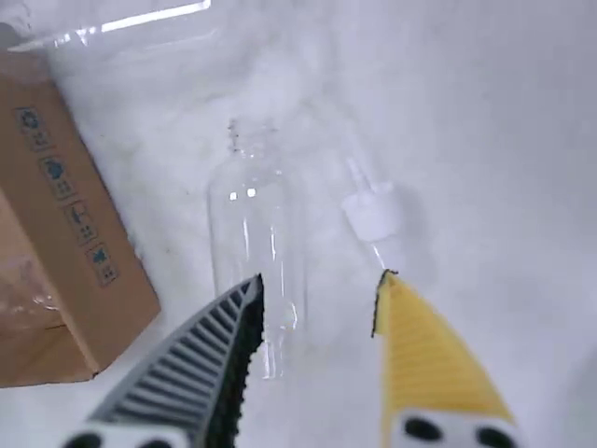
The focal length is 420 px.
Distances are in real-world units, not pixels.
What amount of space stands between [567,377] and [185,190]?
20.3 centimetres

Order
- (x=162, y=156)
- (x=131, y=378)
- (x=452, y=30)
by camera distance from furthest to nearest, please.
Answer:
(x=162, y=156)
(x=452, y=30)
(x=131, y=378)

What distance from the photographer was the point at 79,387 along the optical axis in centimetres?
30.6

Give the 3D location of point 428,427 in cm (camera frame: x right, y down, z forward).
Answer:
(2.3, 3.6, 7.6)

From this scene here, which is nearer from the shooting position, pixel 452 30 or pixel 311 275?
pixel 452 30

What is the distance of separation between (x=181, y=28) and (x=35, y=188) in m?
0.092

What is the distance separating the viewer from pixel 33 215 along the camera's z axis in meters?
0.170

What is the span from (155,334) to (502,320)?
194 mm

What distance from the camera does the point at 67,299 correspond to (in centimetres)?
17.7

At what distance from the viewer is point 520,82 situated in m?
0.157

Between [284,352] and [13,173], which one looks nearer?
[13,173]

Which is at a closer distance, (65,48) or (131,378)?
(131,378)

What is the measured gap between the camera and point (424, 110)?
170mm

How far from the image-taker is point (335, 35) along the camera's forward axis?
0.169 m

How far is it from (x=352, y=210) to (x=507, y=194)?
6.5cm

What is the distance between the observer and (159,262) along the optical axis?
23.7cm

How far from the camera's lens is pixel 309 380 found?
0.238m

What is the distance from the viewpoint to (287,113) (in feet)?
0.611

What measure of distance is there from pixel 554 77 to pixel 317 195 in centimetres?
10.3

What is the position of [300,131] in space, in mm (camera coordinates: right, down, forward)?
(0, -42, 187)

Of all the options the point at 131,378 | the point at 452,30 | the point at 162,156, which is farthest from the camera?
the point at 162,156

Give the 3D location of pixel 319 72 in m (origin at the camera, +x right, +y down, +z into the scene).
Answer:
(0.008, -0.064, 0.176)
